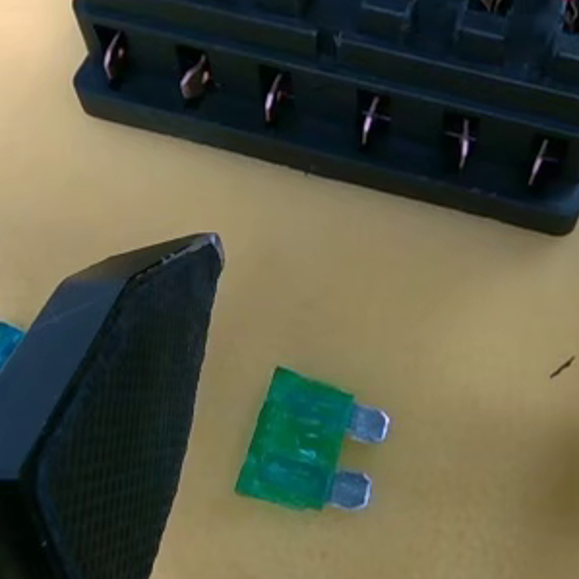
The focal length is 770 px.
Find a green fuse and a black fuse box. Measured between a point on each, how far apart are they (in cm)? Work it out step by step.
Green fuse: at (306, 417), depth: about 11.1 cm
Black fuse box: at (318, 30), depth: about 12.7 cm
Difference across the image: about 5.9 cm
Depth difference = 12.7 - 11.1 = 1.6 cm
Straight-line distance = sqrt(difference across the image^2 + depth difference^2) = sqrt(5.9^2 + 1.6^2) = 6.1 cm
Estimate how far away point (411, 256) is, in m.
0.133
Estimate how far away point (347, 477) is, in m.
0.109
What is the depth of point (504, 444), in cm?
11.4
